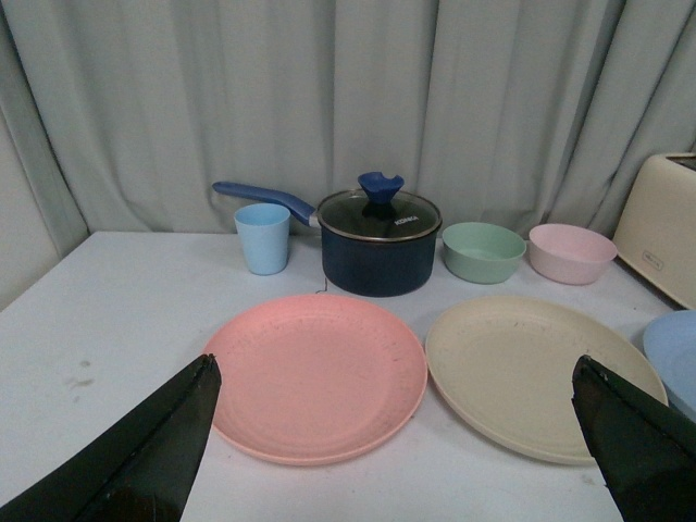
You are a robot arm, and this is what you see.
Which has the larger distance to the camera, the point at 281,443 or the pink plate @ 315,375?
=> The pink plate @ 315,375 is farther.
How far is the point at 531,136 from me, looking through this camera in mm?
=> The camera is 623 millimeters from the point at 531,136.
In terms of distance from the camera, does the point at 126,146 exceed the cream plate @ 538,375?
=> yes
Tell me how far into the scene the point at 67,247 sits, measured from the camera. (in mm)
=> The camera is 665 millimeters from the point at 67,247.
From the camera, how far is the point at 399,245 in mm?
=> Roughly 535 millimeters from the viewpoint.
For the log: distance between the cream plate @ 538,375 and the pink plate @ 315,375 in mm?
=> Somewhere around 231 millimeters.
